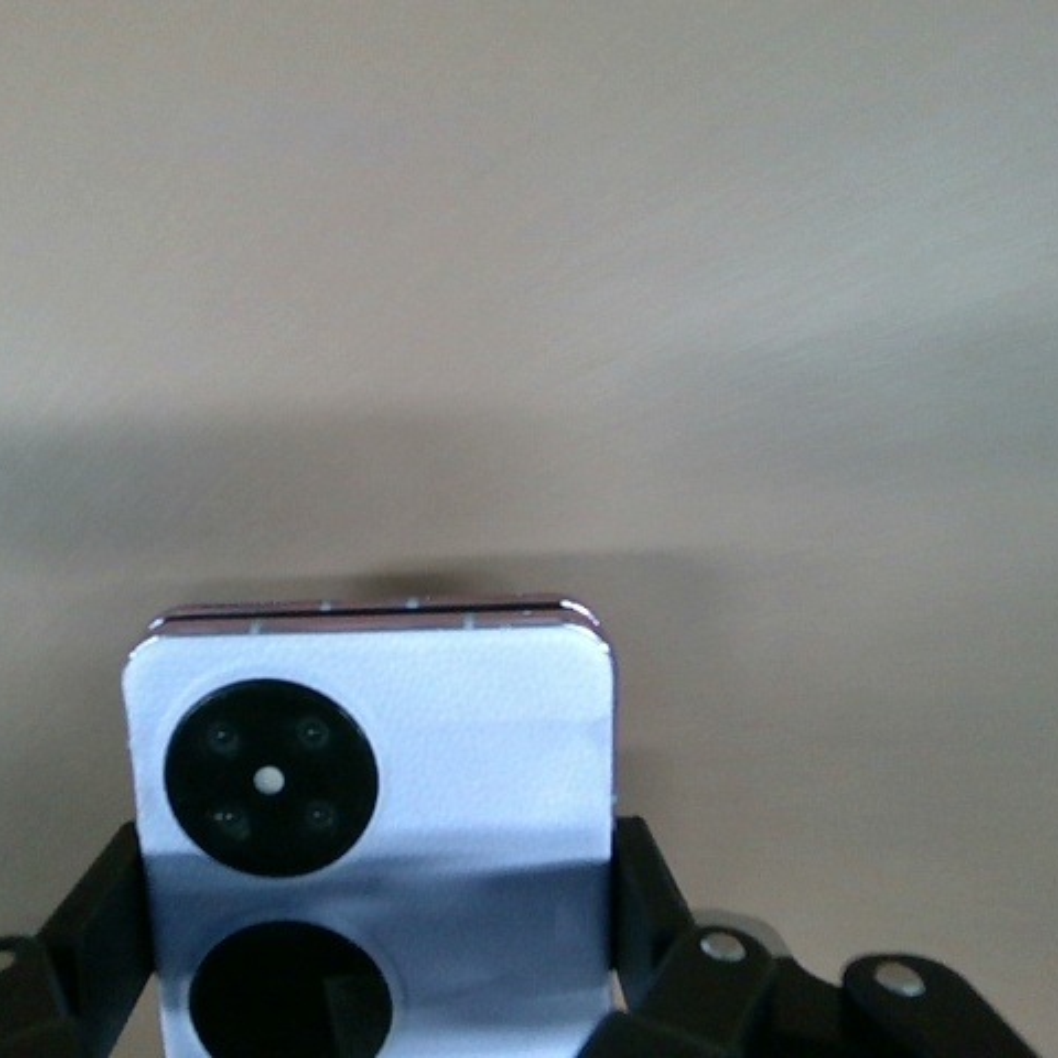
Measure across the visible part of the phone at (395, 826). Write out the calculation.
Actual span ≈ 7.4 cm
Endpoints: (137, 826), (611, 826)
Apparent span = 611 - 137 = 474 px
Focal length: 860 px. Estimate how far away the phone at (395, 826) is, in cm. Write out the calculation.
Distance = focal length · actual span / apparent span = 860 · 7.4 / 474 = 13.4 cm
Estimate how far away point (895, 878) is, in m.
0.186
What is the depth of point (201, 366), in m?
0.177
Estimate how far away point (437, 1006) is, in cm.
13.6
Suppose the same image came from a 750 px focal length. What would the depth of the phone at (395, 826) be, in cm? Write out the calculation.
Distance = focal length · actual span / apparent span = 750 · 7.4 / 474 = 11.7 cm
